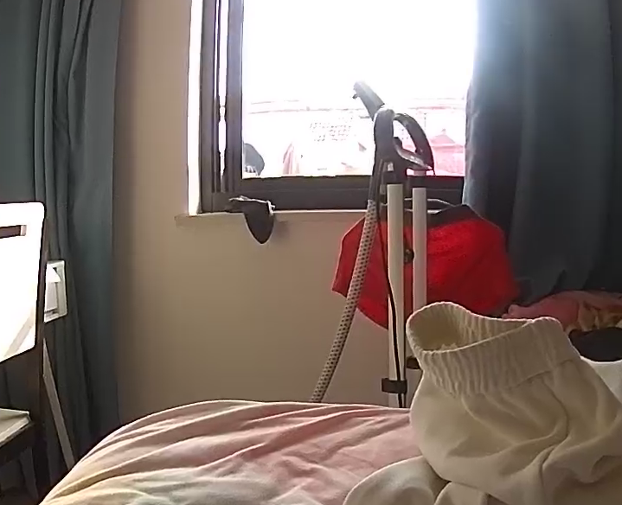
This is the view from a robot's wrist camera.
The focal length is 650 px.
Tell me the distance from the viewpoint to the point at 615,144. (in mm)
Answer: That's 1592 mm.
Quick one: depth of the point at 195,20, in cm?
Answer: Its depth is about 189.4 cm.
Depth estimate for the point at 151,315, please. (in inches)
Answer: Looks like 76.8 in.
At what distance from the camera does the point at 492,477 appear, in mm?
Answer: About 436 mm from the camera.
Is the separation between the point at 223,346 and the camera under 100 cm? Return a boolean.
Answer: False
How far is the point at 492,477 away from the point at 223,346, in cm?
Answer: I'd say 152.1 cm.
